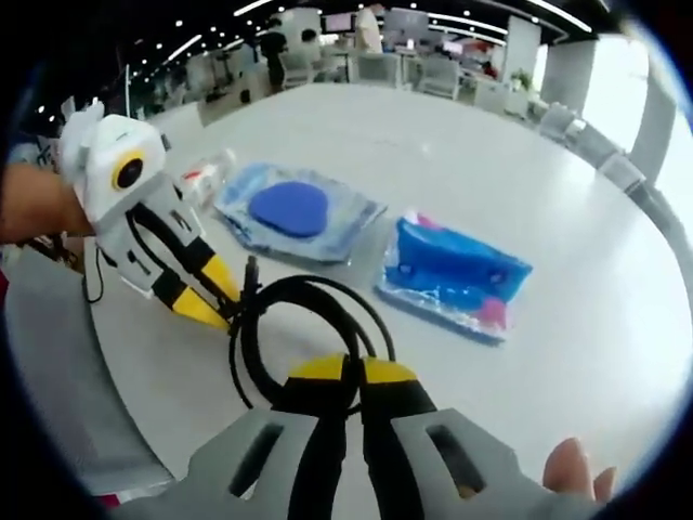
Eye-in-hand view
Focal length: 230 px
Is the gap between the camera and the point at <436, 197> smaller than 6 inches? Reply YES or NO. NO
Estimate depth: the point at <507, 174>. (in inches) 13.4
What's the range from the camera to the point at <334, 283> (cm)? 15.5
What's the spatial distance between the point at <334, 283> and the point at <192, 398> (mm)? 167
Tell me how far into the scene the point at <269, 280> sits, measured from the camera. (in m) 0.214
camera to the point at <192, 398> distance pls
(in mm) 136
